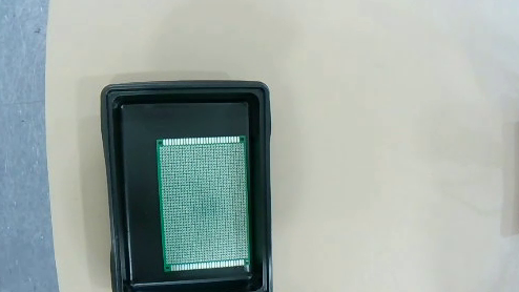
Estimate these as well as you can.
Q1. Roughly how long would you say the board at pixel (202, 204) is?
A. 12.0 centimetres
B. 4.1 centimetres
C. 5.8 centimetres
D. 8.4 centimetres
A1. A.

Q2. Can you tell whether the board at pixel (202, 204) is broader than 10 centimetres?
A. Yes
B. No
A2. B.

Q3. How far off is the board at pixel (202, 204) from whoever took this picture?
A. 33.8 centimetres
B. 20.3 centimetres
C. 12.2 centimetres
A3. A.

